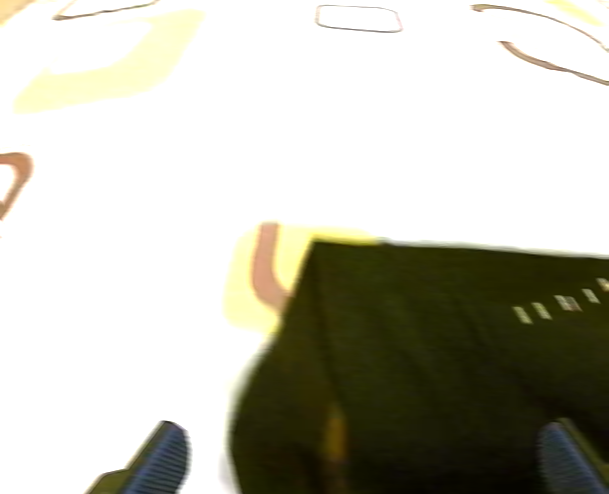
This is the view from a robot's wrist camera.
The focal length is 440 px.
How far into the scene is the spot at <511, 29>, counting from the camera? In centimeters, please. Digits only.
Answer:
51.7
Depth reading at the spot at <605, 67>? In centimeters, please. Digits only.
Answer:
47.2
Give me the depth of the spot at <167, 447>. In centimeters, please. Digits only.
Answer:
9.9
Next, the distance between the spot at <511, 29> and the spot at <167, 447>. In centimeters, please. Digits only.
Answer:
64.1
